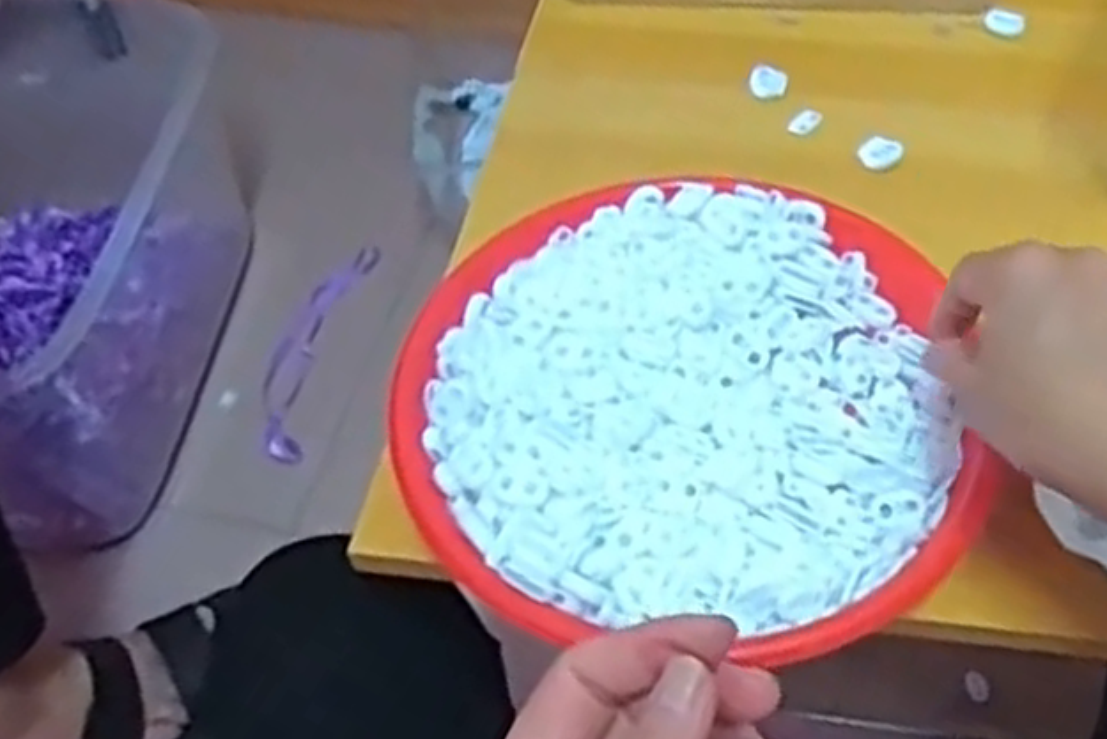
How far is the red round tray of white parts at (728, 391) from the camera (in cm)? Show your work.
Edges: (387, 442), (986, 446)
Physical span ~ 24.0 cm
Span in pixels = sqrt((986 - 387)**2 + (446 - 442)**2) = 599 px
Focal length ~ 1250 px
Depth = focal length * physical span / span in pixels = 1250 * 24.0 / 599 = 50.1 cm
